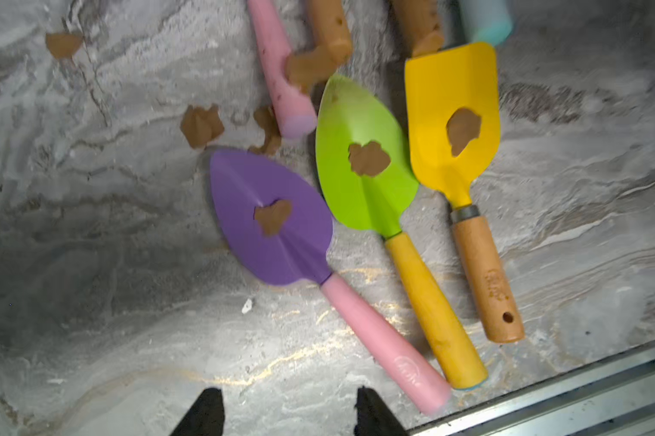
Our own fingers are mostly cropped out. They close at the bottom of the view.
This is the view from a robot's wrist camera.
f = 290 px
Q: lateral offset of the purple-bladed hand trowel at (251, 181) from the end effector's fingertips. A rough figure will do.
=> 1in left
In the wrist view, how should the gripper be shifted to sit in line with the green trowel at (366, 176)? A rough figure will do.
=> 2in right, 1in up
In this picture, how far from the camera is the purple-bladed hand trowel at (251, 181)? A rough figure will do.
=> around 8in
